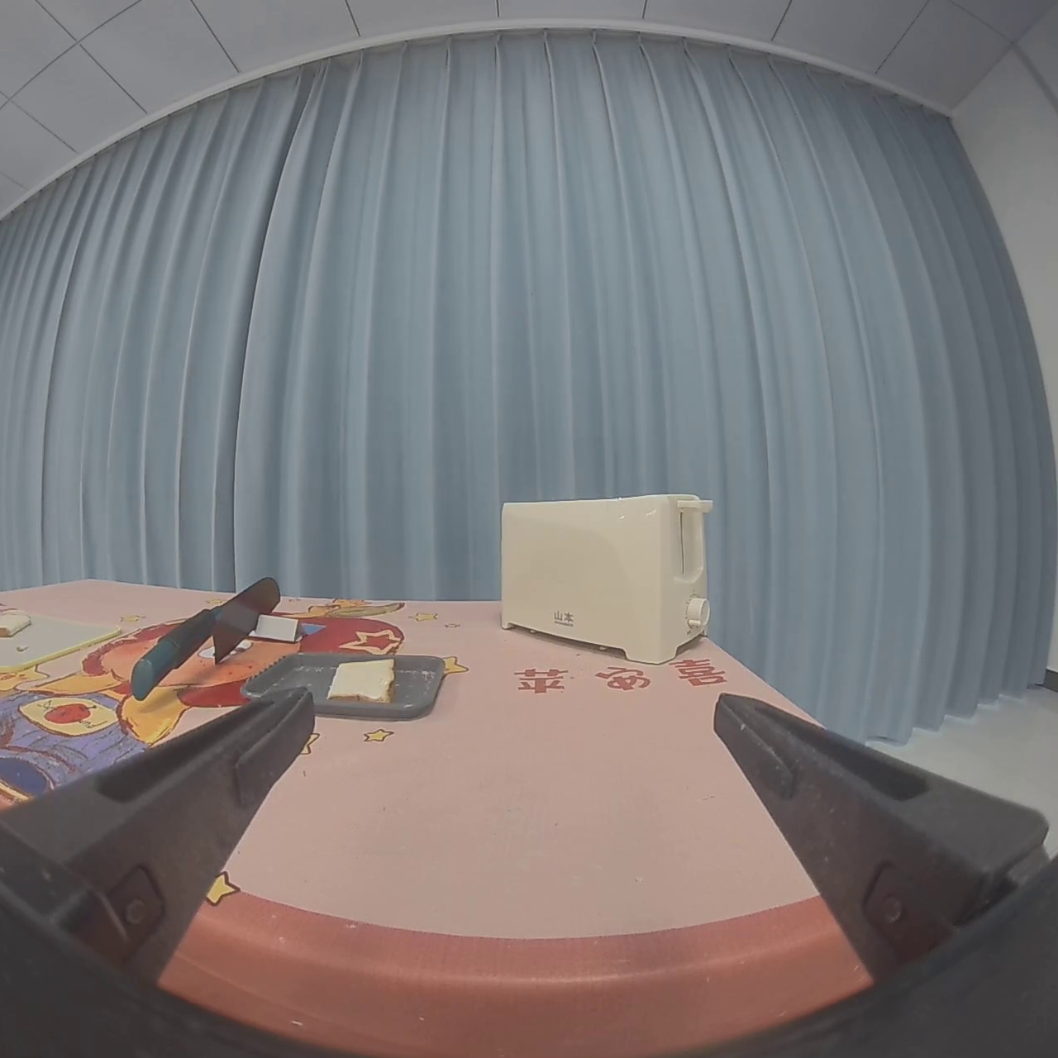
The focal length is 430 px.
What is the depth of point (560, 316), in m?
1.205
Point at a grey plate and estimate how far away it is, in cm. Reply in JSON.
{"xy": [421, 674], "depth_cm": 36.4}
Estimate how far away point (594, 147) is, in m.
1.255
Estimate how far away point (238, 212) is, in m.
1.294
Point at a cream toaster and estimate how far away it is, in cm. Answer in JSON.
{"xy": [602, 574], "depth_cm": 42.2}
